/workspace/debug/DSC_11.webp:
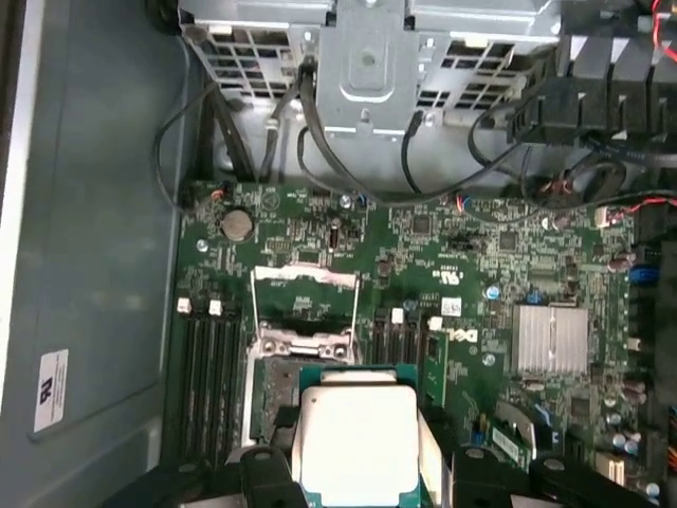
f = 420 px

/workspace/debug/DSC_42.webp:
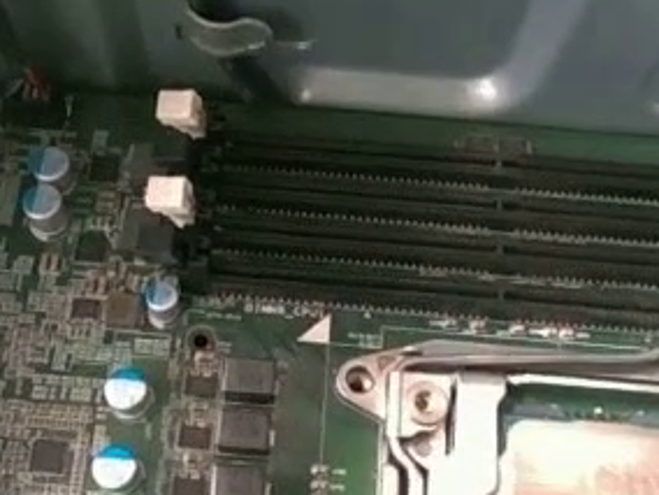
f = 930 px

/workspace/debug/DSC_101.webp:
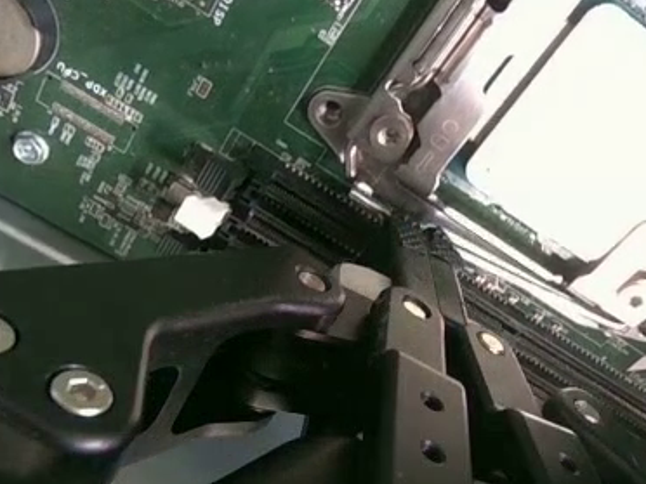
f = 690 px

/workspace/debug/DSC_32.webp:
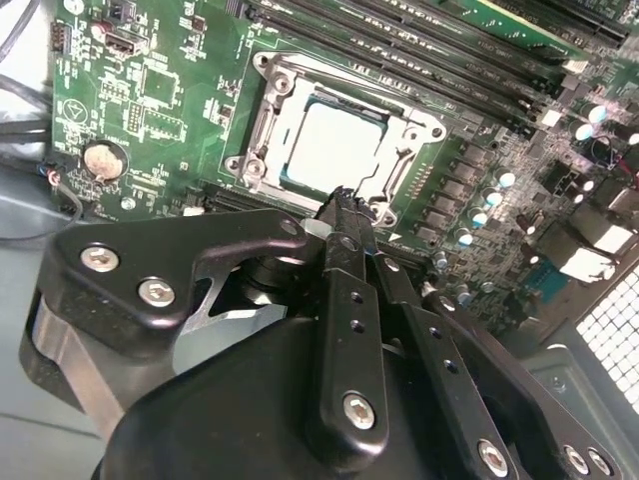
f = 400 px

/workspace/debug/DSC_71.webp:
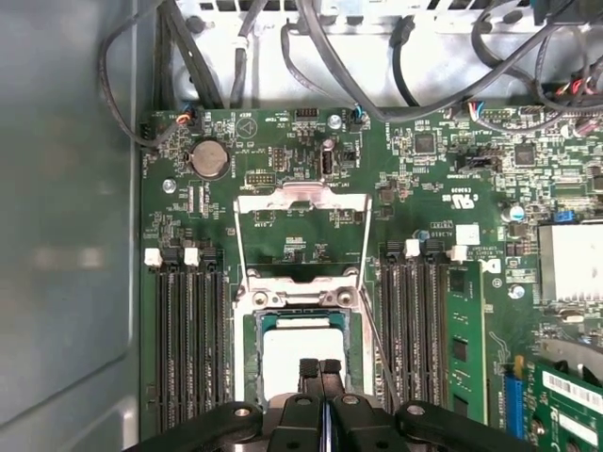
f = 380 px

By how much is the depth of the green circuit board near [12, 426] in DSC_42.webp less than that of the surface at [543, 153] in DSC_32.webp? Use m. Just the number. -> 0.034
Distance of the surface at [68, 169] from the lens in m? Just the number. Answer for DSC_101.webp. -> 0.164
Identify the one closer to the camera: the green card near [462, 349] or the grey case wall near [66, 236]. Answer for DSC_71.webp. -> grey case wall
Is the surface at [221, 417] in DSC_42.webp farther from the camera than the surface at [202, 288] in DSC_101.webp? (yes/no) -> Yes
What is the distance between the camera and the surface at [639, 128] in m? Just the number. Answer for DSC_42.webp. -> 0.211
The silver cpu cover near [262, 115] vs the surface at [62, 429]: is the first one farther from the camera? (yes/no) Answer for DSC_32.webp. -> Yes
